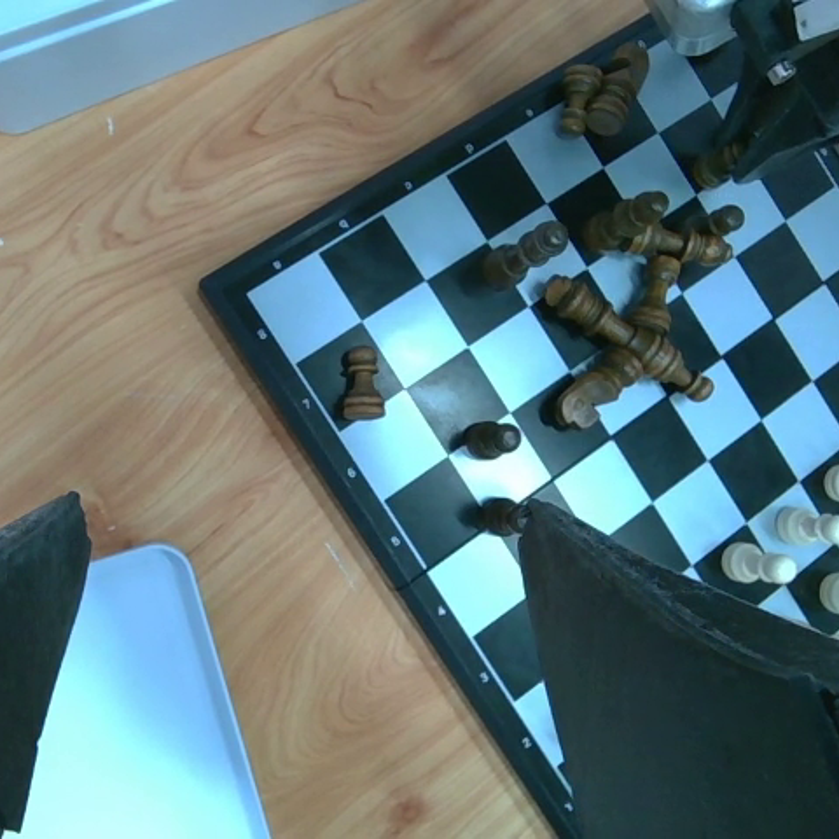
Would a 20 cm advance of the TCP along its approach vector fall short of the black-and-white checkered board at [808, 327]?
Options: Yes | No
No
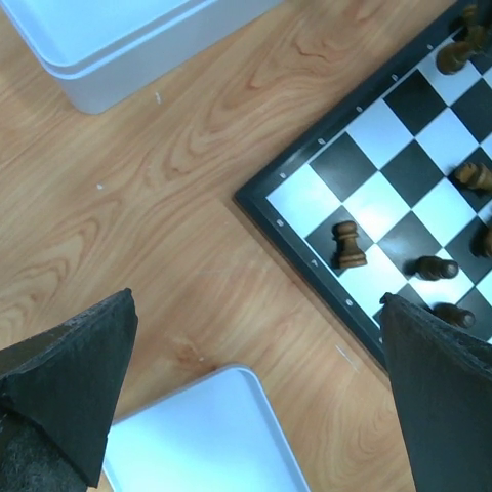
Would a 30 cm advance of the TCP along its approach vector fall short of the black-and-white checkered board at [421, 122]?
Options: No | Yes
No
